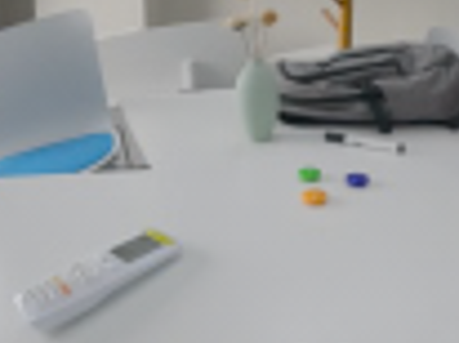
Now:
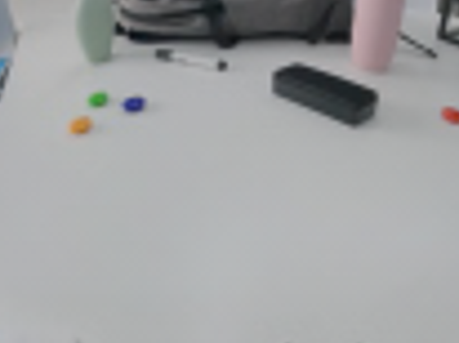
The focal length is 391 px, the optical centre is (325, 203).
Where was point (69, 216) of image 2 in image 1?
[380, 277]
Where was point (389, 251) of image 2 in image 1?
out of view
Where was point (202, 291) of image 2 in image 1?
out of view
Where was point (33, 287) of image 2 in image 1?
out of view
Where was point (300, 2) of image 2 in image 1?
[445, 91]
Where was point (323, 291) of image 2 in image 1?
out of view
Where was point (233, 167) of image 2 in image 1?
out of view
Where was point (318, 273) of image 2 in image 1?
out of view
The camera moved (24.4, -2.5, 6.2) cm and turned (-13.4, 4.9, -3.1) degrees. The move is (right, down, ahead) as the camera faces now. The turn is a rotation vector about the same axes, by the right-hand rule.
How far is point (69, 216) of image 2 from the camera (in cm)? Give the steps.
Match in image 1: (380, 277)
Lens distortion: too large to triangulate
Depth by eye ~ 28.9 cm
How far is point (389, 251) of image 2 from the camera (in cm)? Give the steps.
Match in image 1: out of view, so can't triangulate
Depth by eye ~ 30.5 cm
